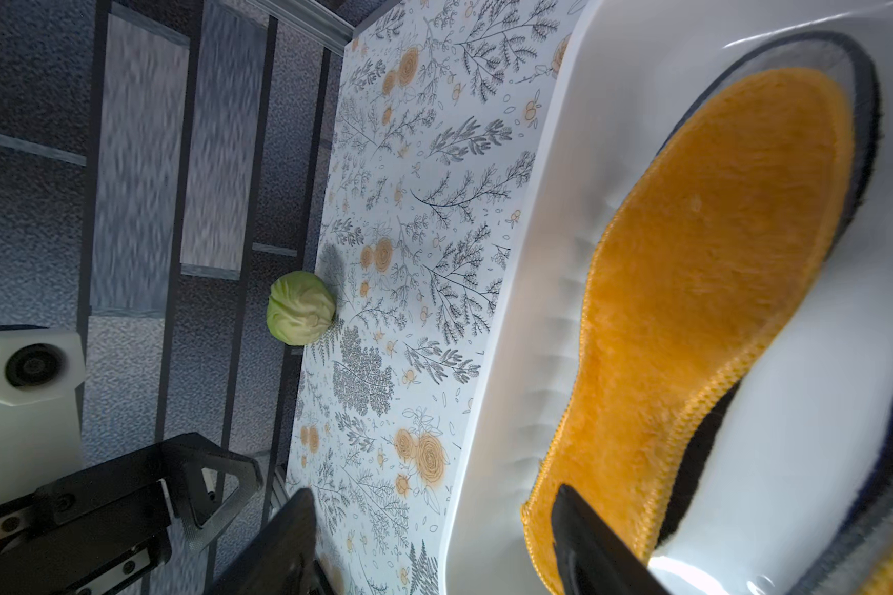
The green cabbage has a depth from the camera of 45.4 cm.
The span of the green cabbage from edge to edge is 8.5 cm.
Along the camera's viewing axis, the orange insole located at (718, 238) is 14.3 cm out.
